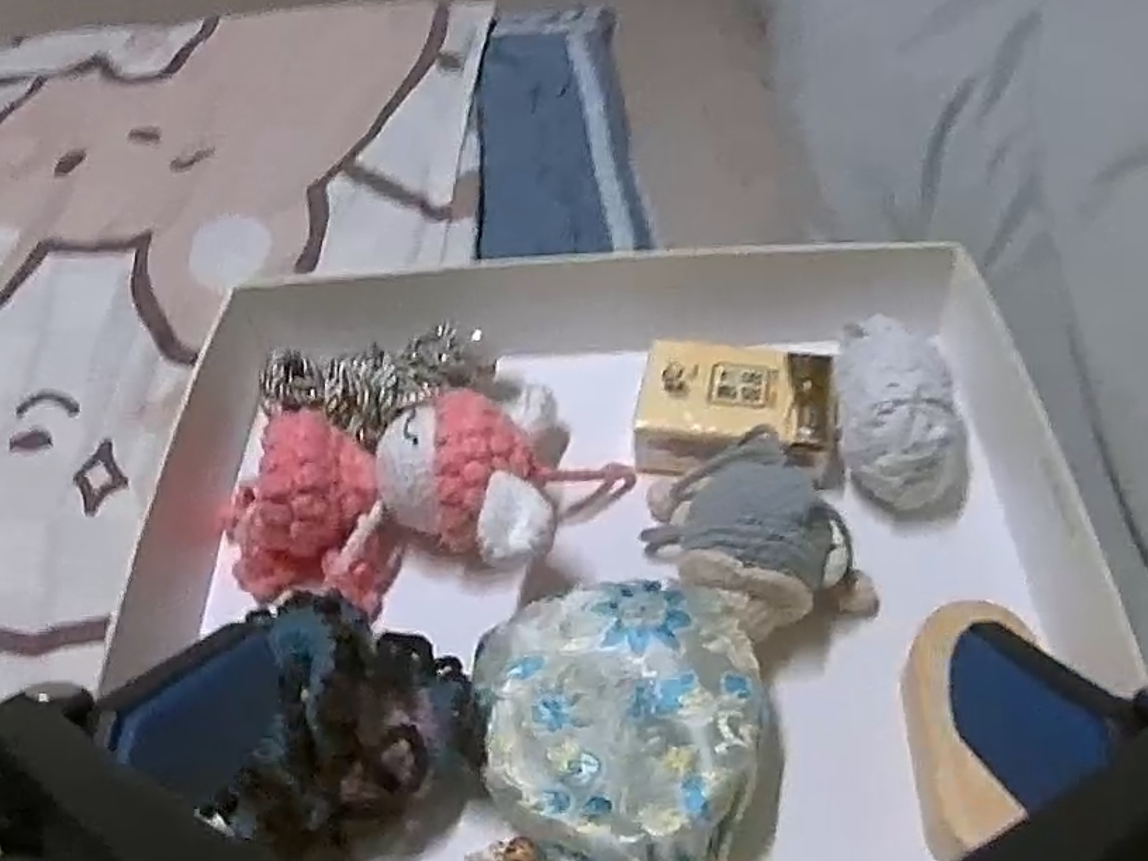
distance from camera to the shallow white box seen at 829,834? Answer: 29.7 centimeters
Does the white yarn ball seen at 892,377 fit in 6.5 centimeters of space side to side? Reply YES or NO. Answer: YES
